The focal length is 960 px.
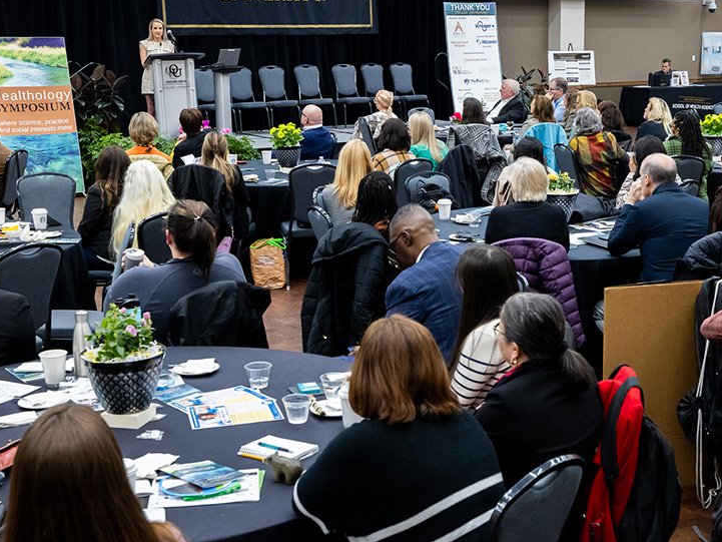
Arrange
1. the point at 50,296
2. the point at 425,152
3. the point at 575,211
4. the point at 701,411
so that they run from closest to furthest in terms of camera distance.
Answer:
the point at 701,411
the point at 50,296
the point at 575,211
the point at 425,152

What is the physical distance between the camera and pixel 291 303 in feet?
23.9

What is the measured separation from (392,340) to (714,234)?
262 centimetres

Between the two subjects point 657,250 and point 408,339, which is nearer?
point 408,339

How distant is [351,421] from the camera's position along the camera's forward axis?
278 cm

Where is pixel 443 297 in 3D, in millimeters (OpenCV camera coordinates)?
(334, 106, 3873)

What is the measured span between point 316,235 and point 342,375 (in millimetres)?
3310

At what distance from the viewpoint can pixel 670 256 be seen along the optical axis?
5027 mm

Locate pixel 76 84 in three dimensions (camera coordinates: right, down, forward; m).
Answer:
(-3.54, -2.32, 12.02)

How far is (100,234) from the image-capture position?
6.24 m

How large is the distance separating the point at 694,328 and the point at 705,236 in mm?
849

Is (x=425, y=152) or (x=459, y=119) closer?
(x=425, y=152)

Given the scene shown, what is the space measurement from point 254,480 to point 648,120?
314 inches

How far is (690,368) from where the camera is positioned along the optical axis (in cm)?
397

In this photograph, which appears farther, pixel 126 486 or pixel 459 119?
pixel 459 119

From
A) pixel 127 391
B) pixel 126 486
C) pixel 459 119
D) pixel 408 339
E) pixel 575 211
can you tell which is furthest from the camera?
pixel 459 119

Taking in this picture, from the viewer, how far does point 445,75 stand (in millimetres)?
15745

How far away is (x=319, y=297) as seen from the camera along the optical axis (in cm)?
457

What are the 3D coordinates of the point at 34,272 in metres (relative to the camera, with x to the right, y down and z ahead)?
(-1.62, 0.00, 4.80)

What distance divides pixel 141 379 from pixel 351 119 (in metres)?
12.7

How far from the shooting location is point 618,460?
262 centimetres

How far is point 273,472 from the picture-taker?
2.47 m

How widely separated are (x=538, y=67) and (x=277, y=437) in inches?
608
